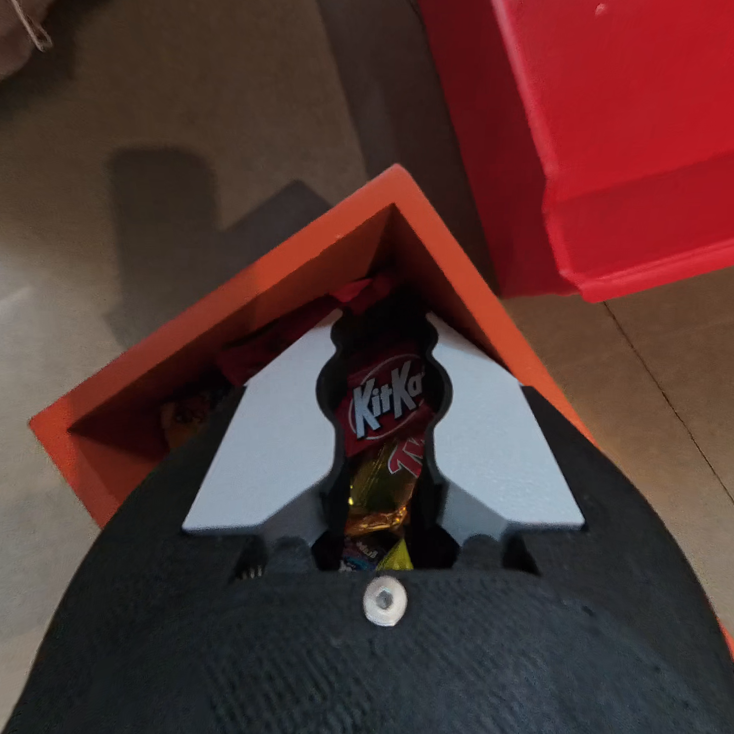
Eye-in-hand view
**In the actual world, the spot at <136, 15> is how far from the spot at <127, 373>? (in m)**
0.224 meters

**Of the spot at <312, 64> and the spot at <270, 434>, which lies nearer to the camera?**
the spot at <270, 434>

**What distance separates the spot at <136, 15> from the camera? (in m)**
0.200 meters

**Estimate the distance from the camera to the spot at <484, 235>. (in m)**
0.191 meters

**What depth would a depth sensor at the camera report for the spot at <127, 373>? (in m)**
0.106 meters

